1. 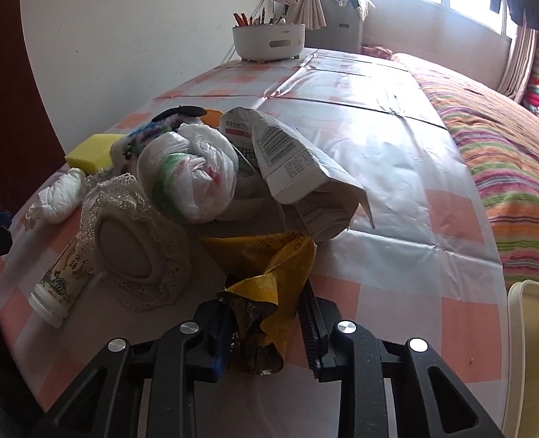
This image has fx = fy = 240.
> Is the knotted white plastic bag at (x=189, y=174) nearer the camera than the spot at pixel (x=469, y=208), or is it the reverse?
the knotted white plastic bag at (x=189, y=174)
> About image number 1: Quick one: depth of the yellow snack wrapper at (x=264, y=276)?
3.5in
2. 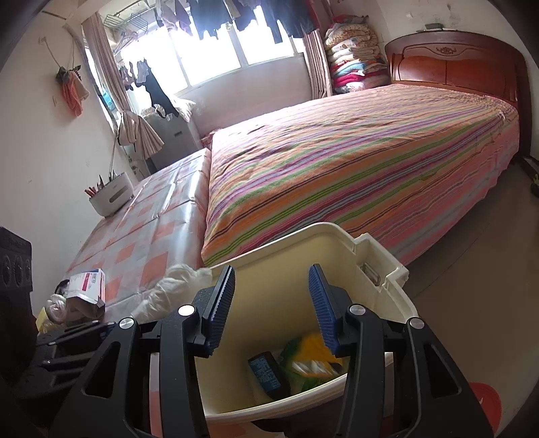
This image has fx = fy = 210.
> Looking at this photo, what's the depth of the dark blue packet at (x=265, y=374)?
10.2in
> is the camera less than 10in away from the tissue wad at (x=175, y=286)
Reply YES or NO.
YES
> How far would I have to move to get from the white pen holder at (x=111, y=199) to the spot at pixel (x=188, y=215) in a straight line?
21.5in
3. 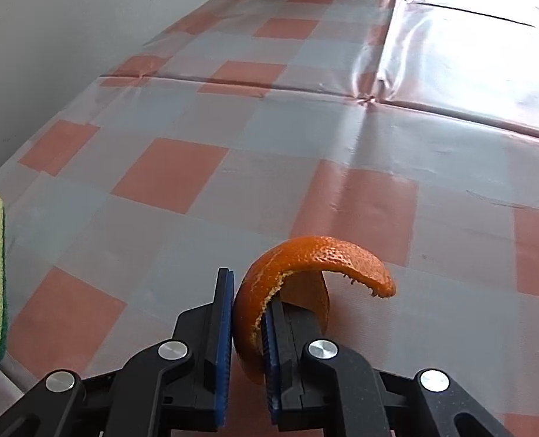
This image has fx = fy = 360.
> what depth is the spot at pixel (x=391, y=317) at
5.5in
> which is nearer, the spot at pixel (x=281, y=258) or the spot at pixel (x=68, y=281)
the spot at pixel (x=281, y=258)
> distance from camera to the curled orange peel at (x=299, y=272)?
4.4in
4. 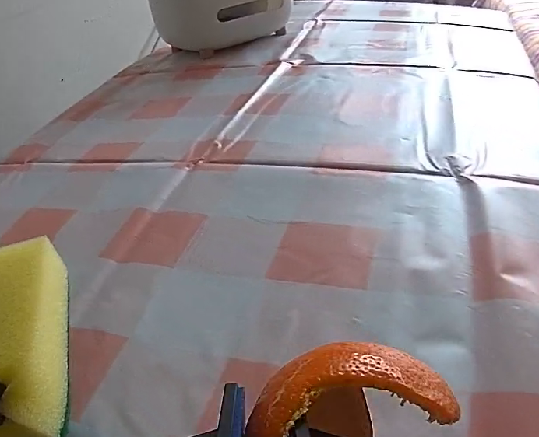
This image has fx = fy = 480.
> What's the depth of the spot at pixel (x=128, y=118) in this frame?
19.6in
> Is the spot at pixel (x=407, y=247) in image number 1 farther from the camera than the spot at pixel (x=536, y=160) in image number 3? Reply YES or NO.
NO
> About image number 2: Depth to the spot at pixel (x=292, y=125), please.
29.2in
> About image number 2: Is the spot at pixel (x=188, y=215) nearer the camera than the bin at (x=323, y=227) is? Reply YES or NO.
NO
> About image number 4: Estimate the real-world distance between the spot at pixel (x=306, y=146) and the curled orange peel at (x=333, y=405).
11.7in
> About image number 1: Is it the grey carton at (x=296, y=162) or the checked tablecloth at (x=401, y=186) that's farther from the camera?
the checked tablecloth
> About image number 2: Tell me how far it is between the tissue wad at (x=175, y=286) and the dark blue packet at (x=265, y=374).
9.2in
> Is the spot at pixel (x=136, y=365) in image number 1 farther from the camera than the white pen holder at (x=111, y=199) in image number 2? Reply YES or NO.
NO
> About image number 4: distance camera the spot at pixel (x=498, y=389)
7.2in
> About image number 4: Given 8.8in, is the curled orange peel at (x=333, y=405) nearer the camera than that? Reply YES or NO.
YES
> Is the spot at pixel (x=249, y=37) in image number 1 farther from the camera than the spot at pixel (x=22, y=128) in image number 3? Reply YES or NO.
YES
